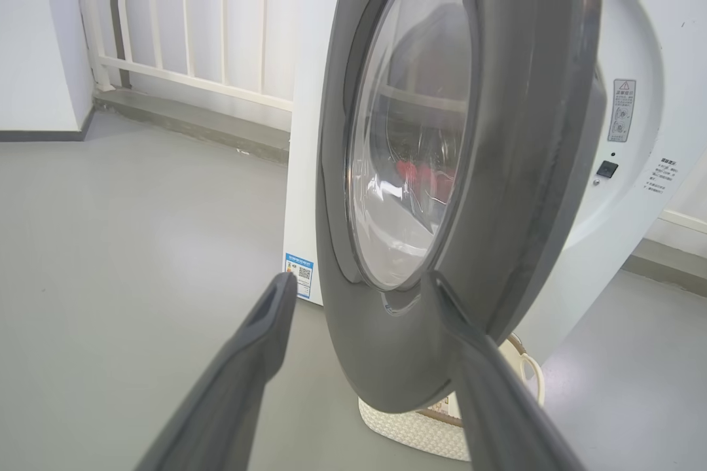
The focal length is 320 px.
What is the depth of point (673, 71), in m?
0.38
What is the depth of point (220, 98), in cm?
161.0
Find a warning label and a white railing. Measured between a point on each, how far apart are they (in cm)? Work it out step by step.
Warning label: at (624, 86), depth ~ 41.8 cm
White railing: at (100, 59), depth ~ 154.6 cm
Difference in the image plane ~ 185.5 cm
Depth difference = 154.6 - 41.8 = 112.8 cm
Straight-line distance = sqrt(difference in the image plane**2 + depth difference**2) = sqrt(185.5**2 + 112.8**2) = 217.1 cm
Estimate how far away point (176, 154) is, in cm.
143.2
